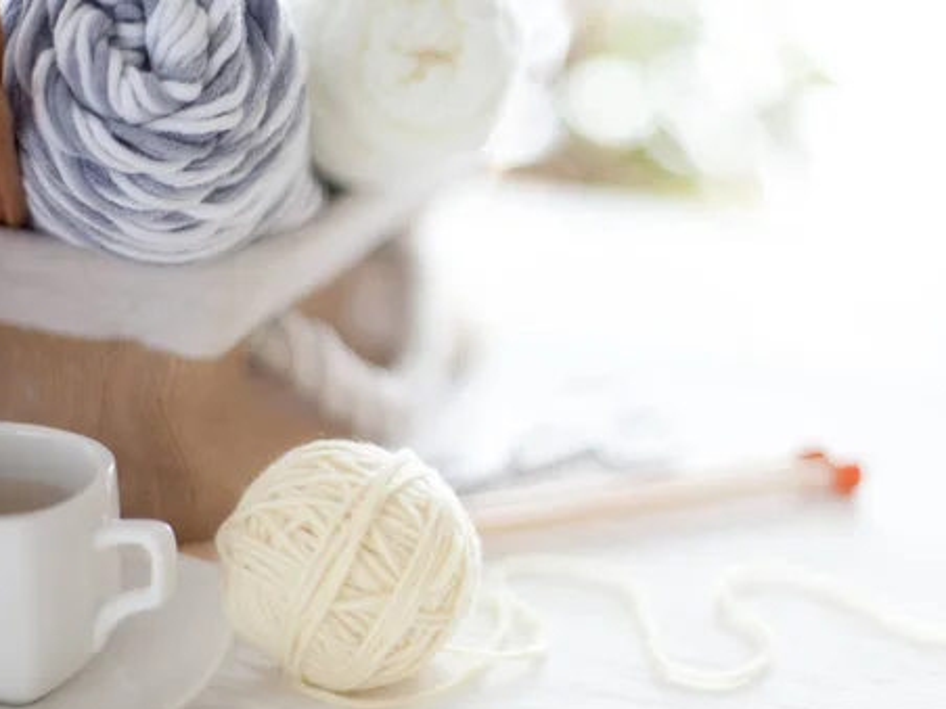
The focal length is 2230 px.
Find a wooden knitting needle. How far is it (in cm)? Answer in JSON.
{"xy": [641, 494], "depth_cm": 71.1}
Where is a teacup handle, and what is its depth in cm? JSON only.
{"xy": [160, 572], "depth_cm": 58.3}
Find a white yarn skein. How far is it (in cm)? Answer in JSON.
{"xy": [358, 572], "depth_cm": 58.0}
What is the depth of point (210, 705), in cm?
60.2
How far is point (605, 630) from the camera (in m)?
0.65
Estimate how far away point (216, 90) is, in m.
0.59
